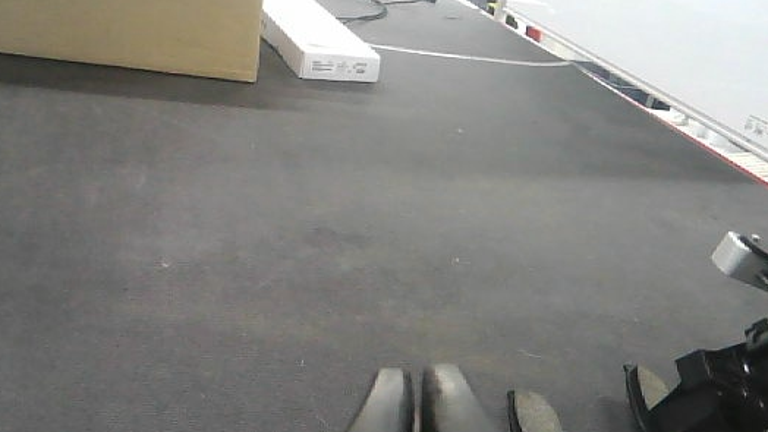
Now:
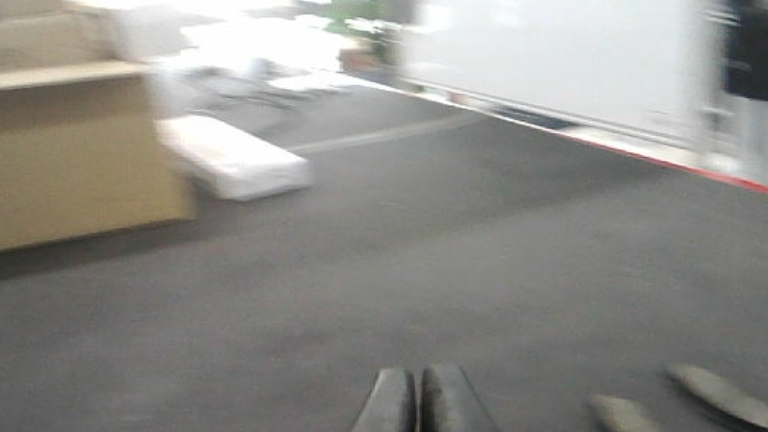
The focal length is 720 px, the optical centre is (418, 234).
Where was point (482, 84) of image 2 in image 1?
[580, 35]
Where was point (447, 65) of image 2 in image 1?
[550, 5]
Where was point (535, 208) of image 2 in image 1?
[602, 178]
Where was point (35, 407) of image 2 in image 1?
[73, 224]
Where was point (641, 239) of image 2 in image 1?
[702, 241]
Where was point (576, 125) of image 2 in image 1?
[663, 104]
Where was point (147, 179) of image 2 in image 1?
[228, 32]
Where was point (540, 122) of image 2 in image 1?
[626, 91]
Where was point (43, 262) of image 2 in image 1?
[107, 85]
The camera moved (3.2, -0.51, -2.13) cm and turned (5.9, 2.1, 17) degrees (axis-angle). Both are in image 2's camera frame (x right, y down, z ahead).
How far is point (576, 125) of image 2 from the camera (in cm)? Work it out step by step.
Same point in image 1: (663, 104)
Lens distortion: small
With the camera's turn undone = (663, 104) rotated by (-5.9, -2.1, -17) degrees = (594, 119)
Parallax in x = 594 - 576 = 18 px
Pixels from centre = 594 - 418 = 176 px
Depth = (focal length · move right - pixels from centre · move ahead) / parallax = (720 · 3.2 - 176 · (-2.13)) / 18 = (2304 - (-374.88)) / 18 = 2678.88 / 18 = 148.8 cm
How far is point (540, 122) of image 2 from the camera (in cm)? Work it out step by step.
Same point in image 1: (626, 91)
Lens distortion: small
With the camera's turn undone = (626, 91) rotated by (-5.9, -2.1, -17) degrees = (556, 118)
Parallax in x = 556 - 540 = 16 px
Pixels from centre = 556 - 418 = 138 px
Depth = (focal length · move right - pixels from centre · move ahead) / parallax = (720 · 3.2 - 138 · (-2.13)) / 16 = (2304 - (-293.94)) / 16 = 2597.94 / 16 = 162.4 cm
